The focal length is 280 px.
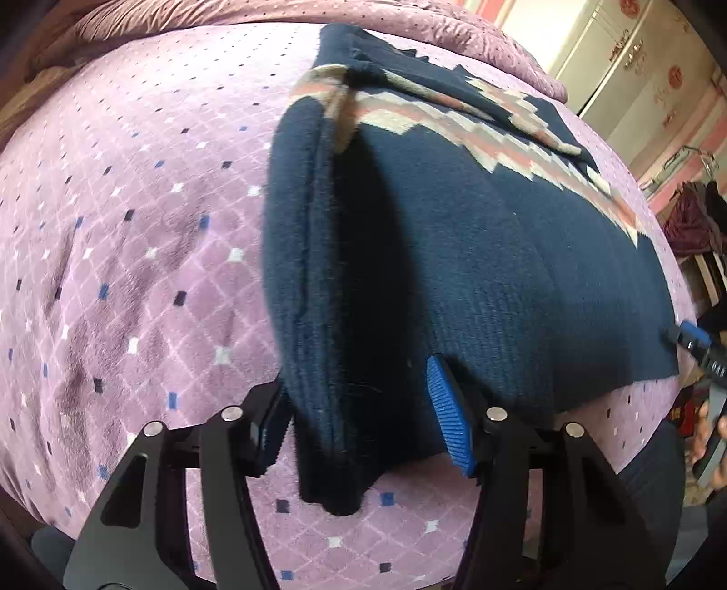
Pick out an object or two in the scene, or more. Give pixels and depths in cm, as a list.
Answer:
- sweater (477, 254): 12.0 cm

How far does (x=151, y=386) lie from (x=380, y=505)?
0.376 ft

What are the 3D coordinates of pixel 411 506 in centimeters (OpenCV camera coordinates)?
(2.3, 10.1, 10.1)

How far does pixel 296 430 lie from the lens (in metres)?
0.087

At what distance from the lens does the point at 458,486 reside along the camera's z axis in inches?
4.23

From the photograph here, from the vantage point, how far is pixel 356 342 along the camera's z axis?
114mm

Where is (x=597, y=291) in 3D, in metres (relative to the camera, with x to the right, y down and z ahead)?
(0.164, 0.000, 0.145)

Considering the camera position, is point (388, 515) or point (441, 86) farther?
point (441, 86)

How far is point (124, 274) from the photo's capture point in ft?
0.344

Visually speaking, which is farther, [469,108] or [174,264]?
[469,108]

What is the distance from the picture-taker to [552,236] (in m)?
0.165

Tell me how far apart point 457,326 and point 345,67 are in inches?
10.57

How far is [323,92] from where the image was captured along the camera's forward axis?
0.162m

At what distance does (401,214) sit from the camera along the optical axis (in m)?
0.133

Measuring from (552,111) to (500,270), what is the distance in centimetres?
50.8

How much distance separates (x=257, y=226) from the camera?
13.5 centimetres

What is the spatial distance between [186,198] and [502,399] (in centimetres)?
18.9

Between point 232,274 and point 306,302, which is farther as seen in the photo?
point 232,274
